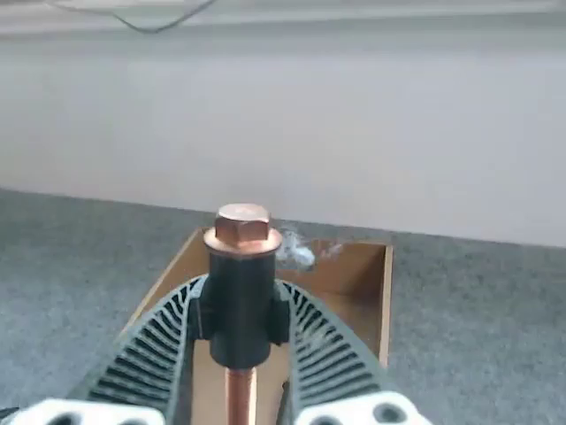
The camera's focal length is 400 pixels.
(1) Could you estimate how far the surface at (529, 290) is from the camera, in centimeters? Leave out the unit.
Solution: 39.7
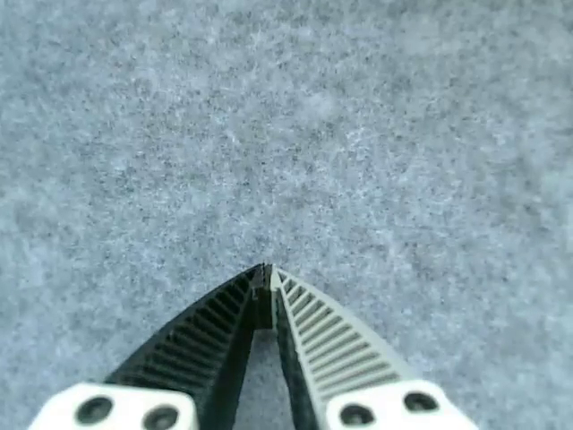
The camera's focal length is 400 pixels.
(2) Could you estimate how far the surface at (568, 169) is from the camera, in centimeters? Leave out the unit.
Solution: 11.4
